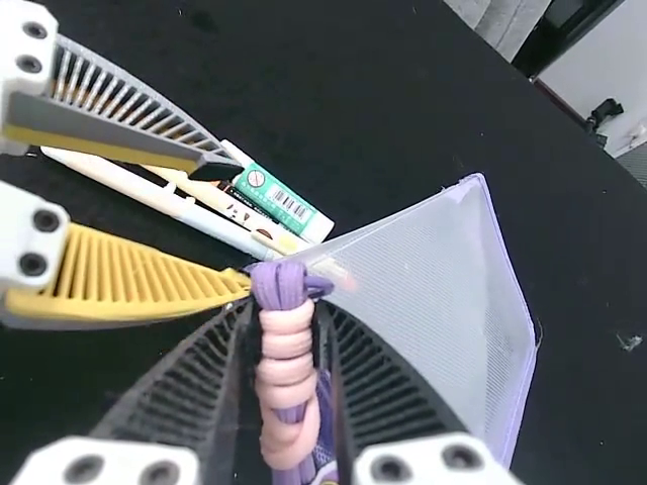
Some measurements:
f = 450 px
Question: If I'm looking through this camera, how far away is the surface at (533, 163)?
(A) 0.184 m
(B) 0.362 m
Answer: (B)

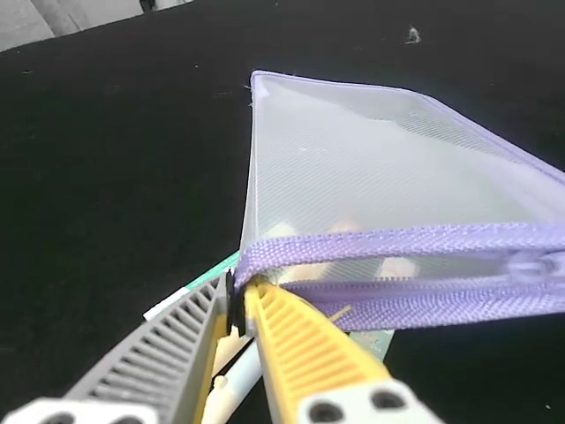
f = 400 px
Question: If I'm looking through this camera, how far away is the surface at (433, 69)?
(A) 1.093 m
(B) 0.609 m
(C) 0.189 m
(D) 0.339 m
Answer: (D)

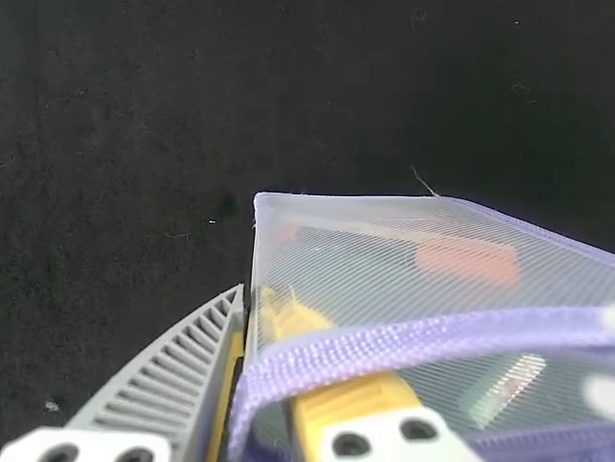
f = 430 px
Question: If I'm looking through this camera, how far away is the surface at (213, 140)?
(A) 0.206 m
(B) 0.417 m
(C) 0.293 m
(D) 0.145 m
Answer: (C)

